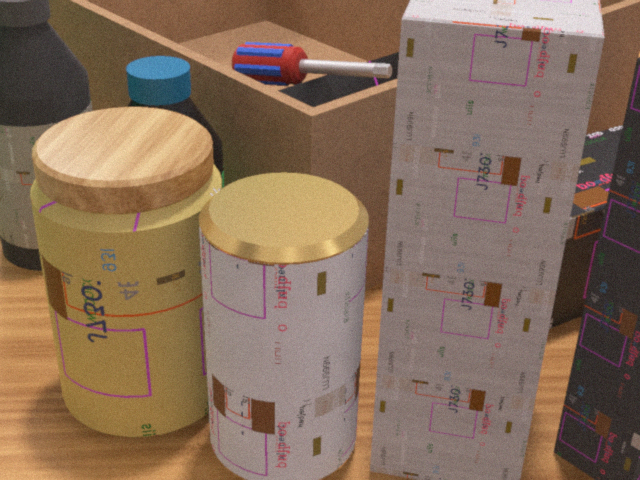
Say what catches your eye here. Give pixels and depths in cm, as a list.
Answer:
- jar [126,265]: 36.5 cm

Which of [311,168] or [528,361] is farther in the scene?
[311,168]

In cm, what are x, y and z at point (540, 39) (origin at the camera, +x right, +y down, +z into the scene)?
(7.0, -6.3, 29.3)

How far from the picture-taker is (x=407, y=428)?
1.275 ft

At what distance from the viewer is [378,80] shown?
66.8 centimetres

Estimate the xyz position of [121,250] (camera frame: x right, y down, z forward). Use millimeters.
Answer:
(-78, 4, 362)

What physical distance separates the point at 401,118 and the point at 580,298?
226 millimetres

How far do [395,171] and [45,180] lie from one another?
0.138m

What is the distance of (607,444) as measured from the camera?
0.392 m

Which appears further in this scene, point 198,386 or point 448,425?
point 198,386

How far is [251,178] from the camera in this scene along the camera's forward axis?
378 millimetres

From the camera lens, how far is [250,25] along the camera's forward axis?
0.899m

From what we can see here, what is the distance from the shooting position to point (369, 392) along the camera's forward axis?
1.481 ft

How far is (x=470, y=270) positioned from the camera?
13.46 inches

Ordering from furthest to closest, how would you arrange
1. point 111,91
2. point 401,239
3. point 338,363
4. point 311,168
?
point 111,91, point 311,168, point 338,363, point 401,239

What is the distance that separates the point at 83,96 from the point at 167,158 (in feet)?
0.518

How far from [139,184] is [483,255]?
132 mm

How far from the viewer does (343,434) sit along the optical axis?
15.49 inches
